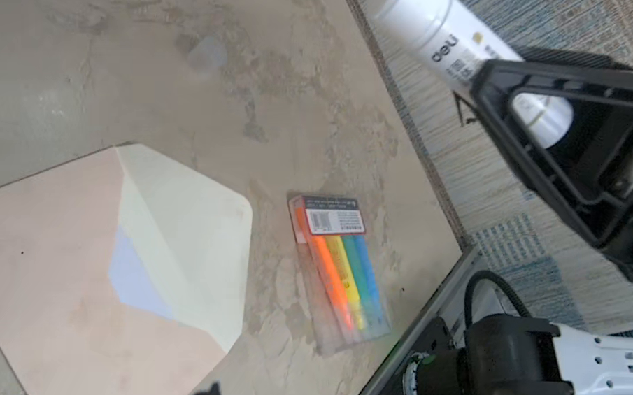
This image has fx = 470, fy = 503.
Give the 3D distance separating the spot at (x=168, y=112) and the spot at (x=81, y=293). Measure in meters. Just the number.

0.150

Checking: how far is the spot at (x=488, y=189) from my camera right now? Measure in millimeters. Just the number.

720

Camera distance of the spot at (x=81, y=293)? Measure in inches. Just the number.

11.9

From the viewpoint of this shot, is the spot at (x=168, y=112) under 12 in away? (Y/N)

N

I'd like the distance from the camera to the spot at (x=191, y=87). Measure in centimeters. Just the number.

41.8

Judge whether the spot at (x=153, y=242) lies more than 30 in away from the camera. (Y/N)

N

